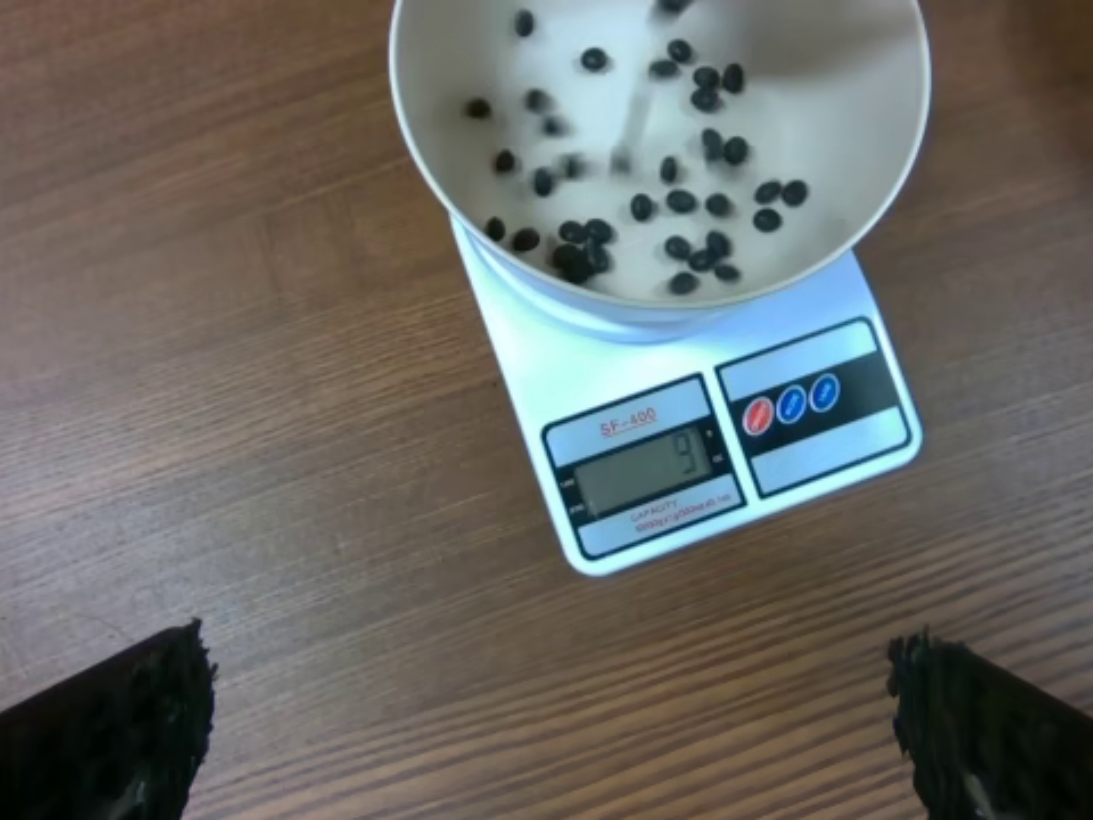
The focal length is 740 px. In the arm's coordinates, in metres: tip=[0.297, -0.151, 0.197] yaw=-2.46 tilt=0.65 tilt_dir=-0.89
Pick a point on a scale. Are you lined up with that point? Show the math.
Scale: pixel (702, 429)
Where the gripper would land, going straight down: (565, 596)
Error right in the picture: about 0.053 m
Error up in the picture: about 0.065 m
Picture right, in the arm's axes = (cos(yaw), sin(yaw)) = (cos(-2.46), sin(-2.46)) = (-0.777, -0.630)
Picture up, in the arm's axes = (-sin(yaw), cos(yaw)) = (0.630, -0.777)
Move = error right * picture right + error up * picture up = 0.053 * (-0.777, -0.630) + 0.065 * (0.630, -0.777) = (0.000, -0.084) m
New position = tip + move = (0.297, -0.151) + (0.000, -0.084) = (0.297, -0.235) m
Distance to move = sqrt(0.000^2 + (-0.084)^2) = 0.084 m
Lined up (within 0.02 m)? 0.084 >= 0.02, so no
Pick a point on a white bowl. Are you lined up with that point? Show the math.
White bowl: pixel (829, 112)
Where the gripper would land, going straight down: (565, 596)
Error right in the picture: about 0.093 m
Error up in the picture: about 0.173 m
Picture right, in the arm's axes = (cos(yaw), sin(yaw)) = (cos(-2.46), sin(-2.46)) = (-0.777, -0.630)
Picture up, in the arm's axes = (-sin(yaw), cos(yaw)) = (0.630, -0.777)
Move = error right * picture right + error up * picture up = 0.093 * (-0.777, -0.630) + 0.173 * (0.630, -0.777) = (0.037, -0.193) m
New position = tip + move = (0.297, -0.151) + (0.037, -0.193) = (0.334, -0.344) m
Distance to move = sqrt(0.037^2 + (-0.193)^2) = 0.197 m
Lined up (within 0.02 m)? 0.197 >= 0.02, so no
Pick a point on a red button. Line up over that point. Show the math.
Red button: pixel (759, 411)
Where the gripper would land, going straight down: (565, 596)
Error right in the picture: about 0.075 m
Error up in the picture: about 0.073 m
Picture right, in the arm's axes = (cos(yaw), sin(yaw)) = (cos(-2.46), sin(-2.46)) = (-0.777, -0.630)
Picture up, in the arm's axes = (-sin(yaw), cos(yaw)) = (0.630, -0.777)
Move = error right * picture right + error up * picture up = 0.075 * (-0.777, -0.630) + 0.073 * (0.630, -0.777) = (-0.012, -0.104) m
New position = tip + move = (0.297, -0.151) + (-0.012, -0.104) = (0.285, -0.255) m
Distance to move = sqrt((-0.012)^2 + (-0.104)^2) = 0.105 m
Lined up before the move (within 0.02 m)? 0.105 >= 0.02, so no
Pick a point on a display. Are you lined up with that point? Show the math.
Display: pixel (656, 465)
Where the gripper would land, going straight down: (565, 596)
Error right in the picture: about 0.035 m
Error up in the picture: about 0.051 m
Picture right, in the arm's axes = (cos(yaw), sin(yaw)) = (cos(-2.46), sin(-2.46)) = (-0.777, -0.630)
Picture up, in the arm's axes = (-sin(yaw), cos(yaw)) = (0.630, -0.777)
Move = error right * picture right + error up * picture up = 0.035 * (-0.777, -0.630) + 0.051 * (0.630, -0.777) = (0.005, -0.062) m
New position = tip + move = (0.297, -0.151) + (0.005, -0.062) = (0.302, -0.213) m
Distance to move = sqrt(0.005^2 + (-0.062)^2) = 0.062 m
Lined up (within 0.02 m)? 0.062 >= 0.02, so no
